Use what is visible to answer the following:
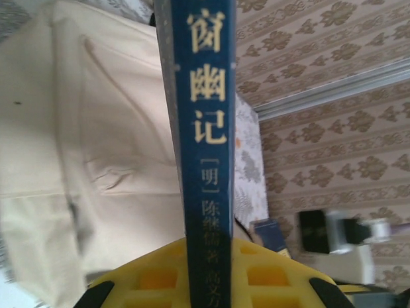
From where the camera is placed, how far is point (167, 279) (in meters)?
0.071

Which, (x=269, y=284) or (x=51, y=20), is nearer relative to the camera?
(x=269, y=284)

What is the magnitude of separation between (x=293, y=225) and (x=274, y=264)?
2.507ft

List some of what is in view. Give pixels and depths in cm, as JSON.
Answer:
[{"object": "backpack", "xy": [91, 162], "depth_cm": 27.5}]

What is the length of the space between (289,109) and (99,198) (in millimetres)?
742

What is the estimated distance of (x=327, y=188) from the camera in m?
0.744

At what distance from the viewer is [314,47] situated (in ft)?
2.101

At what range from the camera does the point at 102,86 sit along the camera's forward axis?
0.962 feet

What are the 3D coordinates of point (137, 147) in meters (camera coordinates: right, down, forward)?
(-0.084, -0.007, 0.321)

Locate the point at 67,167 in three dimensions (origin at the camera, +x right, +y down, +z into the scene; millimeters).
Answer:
(-136, 14, 254)

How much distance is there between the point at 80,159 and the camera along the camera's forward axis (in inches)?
10.50

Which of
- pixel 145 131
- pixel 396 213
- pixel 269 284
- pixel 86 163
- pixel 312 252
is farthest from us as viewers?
pixel 396 213

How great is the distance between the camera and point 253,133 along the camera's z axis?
2.639 feet

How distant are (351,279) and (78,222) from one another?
252 millimetres

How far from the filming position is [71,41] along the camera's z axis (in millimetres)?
265

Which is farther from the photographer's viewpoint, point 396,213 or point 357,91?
point 357,91

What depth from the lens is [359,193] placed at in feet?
2.279

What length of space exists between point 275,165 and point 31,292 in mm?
743
